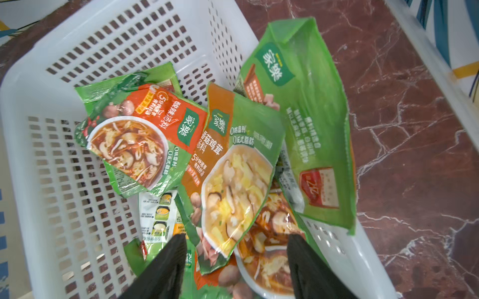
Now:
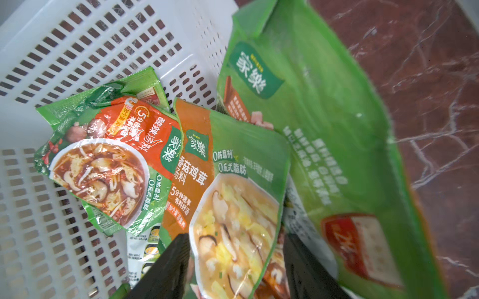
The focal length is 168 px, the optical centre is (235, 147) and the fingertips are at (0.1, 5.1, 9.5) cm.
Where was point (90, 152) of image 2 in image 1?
[121, 127]
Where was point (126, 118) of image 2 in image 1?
[150, 101]
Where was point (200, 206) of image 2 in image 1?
[213, 170]
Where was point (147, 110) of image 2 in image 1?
[166, 95]
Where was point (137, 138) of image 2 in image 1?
[158, 117]
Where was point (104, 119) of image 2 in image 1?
[133, 100]
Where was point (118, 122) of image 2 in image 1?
[144, 104]
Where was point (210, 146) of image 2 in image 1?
[230, 123]
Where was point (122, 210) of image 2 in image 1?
[146, 175]
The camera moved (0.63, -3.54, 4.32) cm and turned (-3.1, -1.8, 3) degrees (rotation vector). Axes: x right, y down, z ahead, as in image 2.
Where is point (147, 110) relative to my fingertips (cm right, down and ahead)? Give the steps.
In image 1: (166, 95)
Lens distortion: small
Without the rotation = (166, 95) rotated by (3.1, 1.8, -3) degrees = (168, 89)
Parallax in x = 168 - 147 = 21 px
Pixels from centre = 168 - 235 = -67 px
Depth = (focal length × move right - pixels from centre × move ahead) / parallax = (168 × 0.63 - (-67) × 4.32) / 21 = (105.84 - (-289.44)) / 21 = 395.28 / 21 = 18.8 cm
Right of the camera ≈ -9.9 cm
Down from the camera ≈ -3.8 cm
From the fingertips = (right, down, depth) - fingertips = (-9.9, -3.8, 18.8) - (0.1, 5.1, 9.5) = (-10.0, -8.9, 9.3) cm
Between the fingers? no
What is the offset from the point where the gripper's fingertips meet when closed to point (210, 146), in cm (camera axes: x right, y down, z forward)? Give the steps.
In image 1: (230, 123)
Lens distortion: small, but non-square pixels can throw off triangulation
Estimated depth ≈ 12.2 cm
Right of the camera = (x - centre x) × depth / focal length = (210 - 235) × 12.2 / 168 = -1.8 cm
Down from the camera = (y - centre y) × depth / focal length = (146 - 147) × 12.2 / 168 = -0.1 cm
From the fingertips = (right, down, depth) - fingertips = (-1.8, -0.1, 12.2) - (0.1, 5.1, 9.5) = (-1.9, -5.2, 2.7) cm
Between the fingers? no
